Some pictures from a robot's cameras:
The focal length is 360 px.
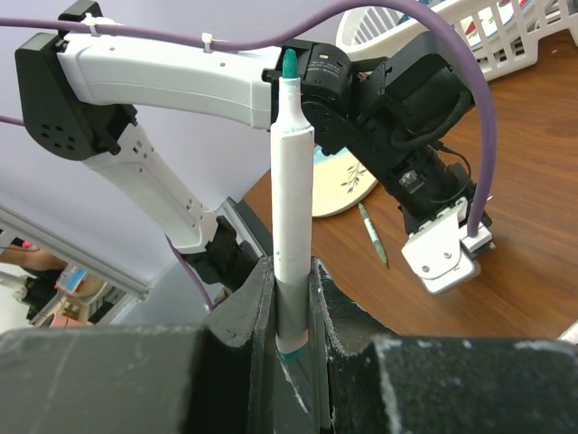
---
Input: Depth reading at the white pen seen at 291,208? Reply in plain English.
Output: That's 0.109 m.
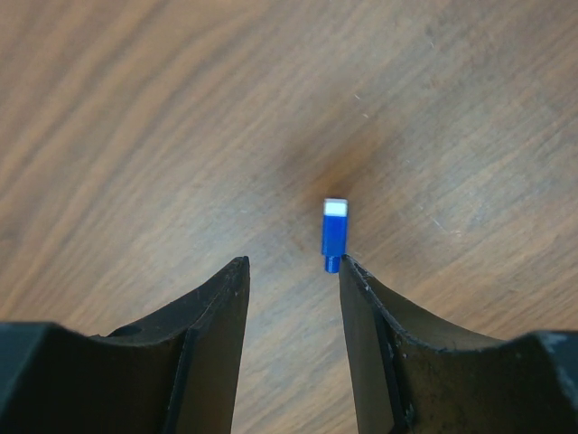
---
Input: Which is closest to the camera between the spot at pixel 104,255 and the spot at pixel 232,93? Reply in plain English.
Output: The spot at pixel 232,93 is the nearer one.
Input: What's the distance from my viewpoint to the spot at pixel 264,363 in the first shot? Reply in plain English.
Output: I'd estimate 0.078 m.
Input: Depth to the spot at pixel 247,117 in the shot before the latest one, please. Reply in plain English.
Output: That's 0.307 m.
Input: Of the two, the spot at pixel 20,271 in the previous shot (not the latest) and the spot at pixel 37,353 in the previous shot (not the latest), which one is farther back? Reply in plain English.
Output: The spot at pixel 20,271 in the previous shot (not the latest) is deeper.
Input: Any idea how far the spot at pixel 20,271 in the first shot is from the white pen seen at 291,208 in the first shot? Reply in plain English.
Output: The distance is about 1.677 m.
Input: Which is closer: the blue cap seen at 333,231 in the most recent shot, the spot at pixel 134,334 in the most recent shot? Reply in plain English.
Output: The spot at pixel 134,334 in the most recent shot is nearer.
